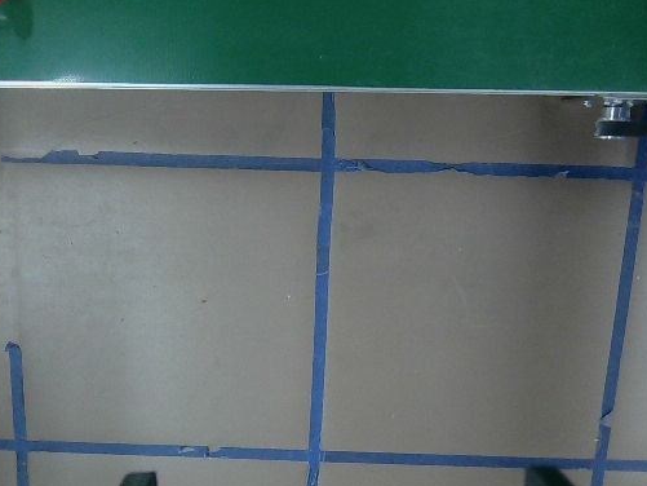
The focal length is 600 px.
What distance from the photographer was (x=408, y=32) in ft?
1.232

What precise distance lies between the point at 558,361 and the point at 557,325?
0.031m

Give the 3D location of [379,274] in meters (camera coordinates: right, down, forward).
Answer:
(0.044, 0.025, 0.472)

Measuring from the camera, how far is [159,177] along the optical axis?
45.4 centimetres

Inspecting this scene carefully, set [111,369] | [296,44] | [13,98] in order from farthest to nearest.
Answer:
[111,369], [13,98], [296,44]

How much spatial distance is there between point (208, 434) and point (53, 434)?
0.425ft

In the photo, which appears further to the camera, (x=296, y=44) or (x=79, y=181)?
(x=79, y=181)

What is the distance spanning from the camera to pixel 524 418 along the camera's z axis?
0.494 m

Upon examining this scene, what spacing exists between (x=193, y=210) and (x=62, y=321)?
0.140 meters

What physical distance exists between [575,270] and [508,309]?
6.0 cm

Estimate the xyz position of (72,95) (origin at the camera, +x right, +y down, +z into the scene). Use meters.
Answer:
(-0.187, -0.111, 0.442)

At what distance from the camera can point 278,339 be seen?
18.79 inches

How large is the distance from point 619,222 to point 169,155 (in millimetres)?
349

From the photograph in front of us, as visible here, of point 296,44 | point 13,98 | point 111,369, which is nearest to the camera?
point 296,44

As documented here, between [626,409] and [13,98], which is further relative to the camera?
[626,409]

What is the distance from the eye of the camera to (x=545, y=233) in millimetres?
471

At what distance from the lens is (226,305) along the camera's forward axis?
47.2 centimetres

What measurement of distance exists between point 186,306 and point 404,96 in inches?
9.21

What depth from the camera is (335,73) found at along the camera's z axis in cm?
37.7

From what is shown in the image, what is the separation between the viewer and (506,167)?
0.462 metres

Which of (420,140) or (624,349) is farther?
(624,349)

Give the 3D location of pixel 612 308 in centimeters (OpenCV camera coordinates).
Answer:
(22.9, 5.2, 48.2)

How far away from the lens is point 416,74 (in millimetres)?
379
